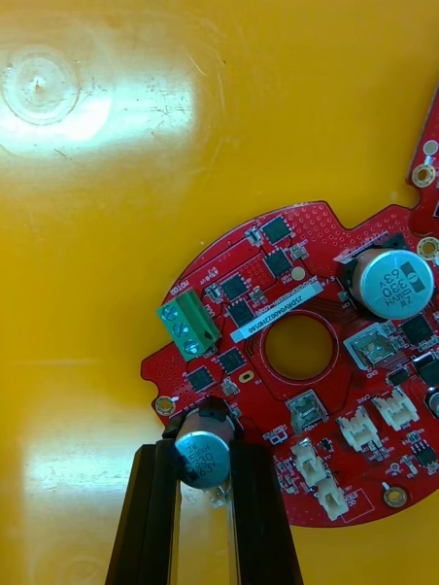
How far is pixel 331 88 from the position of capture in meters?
0.100

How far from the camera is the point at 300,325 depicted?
0.108 metres

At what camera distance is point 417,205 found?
103mm

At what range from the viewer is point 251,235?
102 millimetres

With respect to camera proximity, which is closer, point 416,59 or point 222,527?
point 416,59

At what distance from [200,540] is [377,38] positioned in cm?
16.1

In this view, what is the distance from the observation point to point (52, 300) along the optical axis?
110mm

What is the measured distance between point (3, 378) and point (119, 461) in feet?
0.146

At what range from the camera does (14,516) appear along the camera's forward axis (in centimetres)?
12.5

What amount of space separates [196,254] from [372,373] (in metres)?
0.060

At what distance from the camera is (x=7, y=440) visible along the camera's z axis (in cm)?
12.0

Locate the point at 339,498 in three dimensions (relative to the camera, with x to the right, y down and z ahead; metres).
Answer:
(0.035, 0.061, 0.116)

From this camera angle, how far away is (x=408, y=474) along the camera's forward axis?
0.375ft

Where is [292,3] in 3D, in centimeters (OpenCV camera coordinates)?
(1.9, -7.5, 9.5)

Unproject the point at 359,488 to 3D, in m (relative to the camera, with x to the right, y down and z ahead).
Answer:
(0.041, 0.058, 0.116)

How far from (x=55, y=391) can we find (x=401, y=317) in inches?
3.95

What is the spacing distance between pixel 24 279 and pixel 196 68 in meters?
0.076

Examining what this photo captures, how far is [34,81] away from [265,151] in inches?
2.56

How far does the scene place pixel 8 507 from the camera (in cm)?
12.4

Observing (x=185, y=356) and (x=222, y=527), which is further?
(x=222, y=527)
